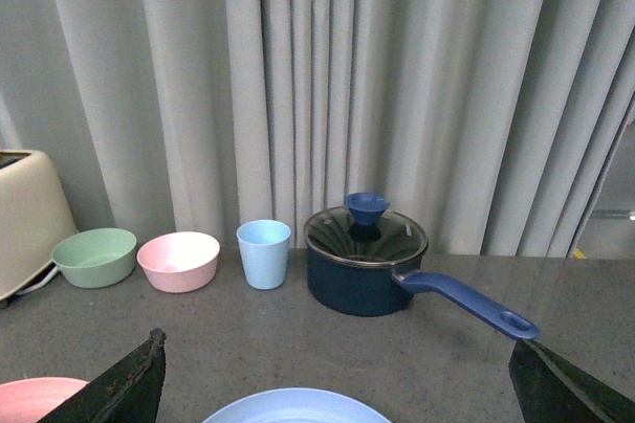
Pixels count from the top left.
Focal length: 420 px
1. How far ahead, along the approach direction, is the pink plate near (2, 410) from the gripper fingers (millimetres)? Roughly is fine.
187 millimetres
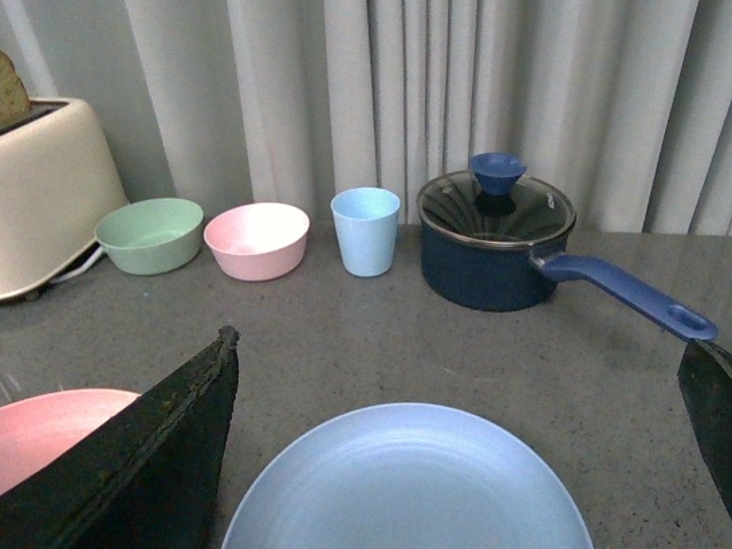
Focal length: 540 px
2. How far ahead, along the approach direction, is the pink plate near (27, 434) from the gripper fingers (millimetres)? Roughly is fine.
185 millimetres
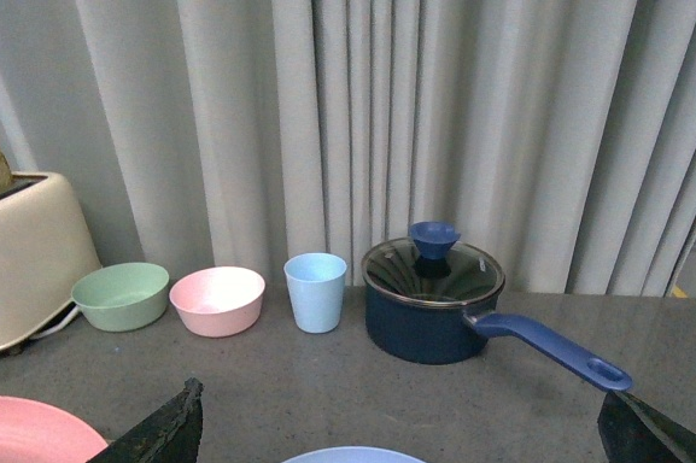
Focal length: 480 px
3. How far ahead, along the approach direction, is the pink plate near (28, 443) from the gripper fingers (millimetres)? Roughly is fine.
213 millimetres
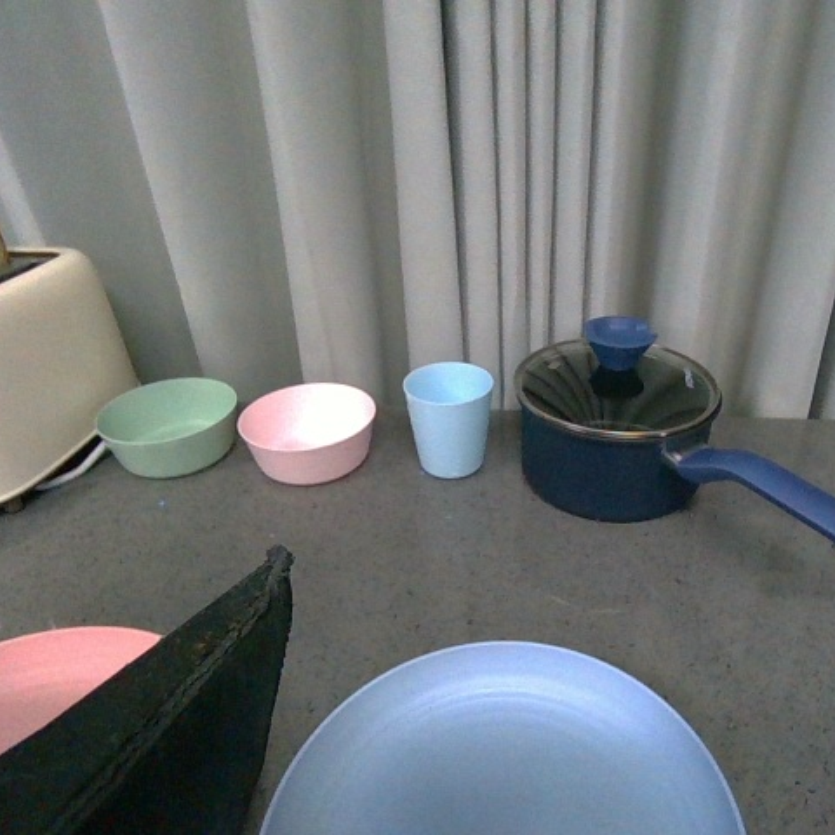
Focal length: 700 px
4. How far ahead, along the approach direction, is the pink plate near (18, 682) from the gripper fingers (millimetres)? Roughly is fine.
187 millimetres
